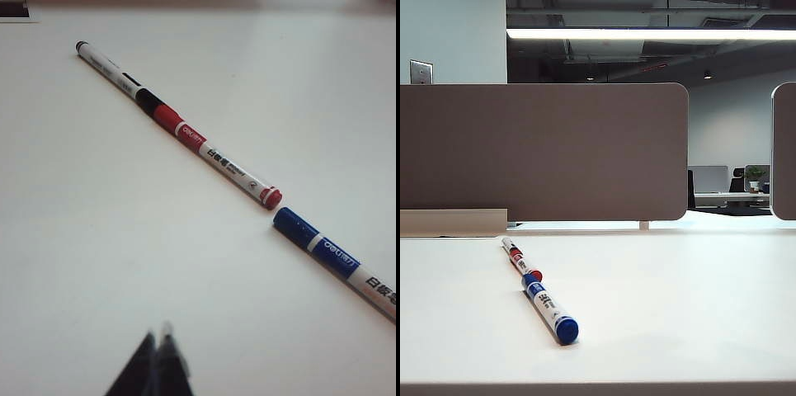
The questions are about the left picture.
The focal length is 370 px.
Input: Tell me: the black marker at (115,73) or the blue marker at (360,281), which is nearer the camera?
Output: the blue marker
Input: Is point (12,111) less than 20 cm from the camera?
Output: no
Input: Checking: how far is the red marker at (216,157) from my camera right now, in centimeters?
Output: 31.1 cm
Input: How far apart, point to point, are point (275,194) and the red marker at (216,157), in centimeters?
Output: 5.8 cm
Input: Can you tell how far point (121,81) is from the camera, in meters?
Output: 0.378 m
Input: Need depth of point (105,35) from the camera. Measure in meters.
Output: 0.468 m
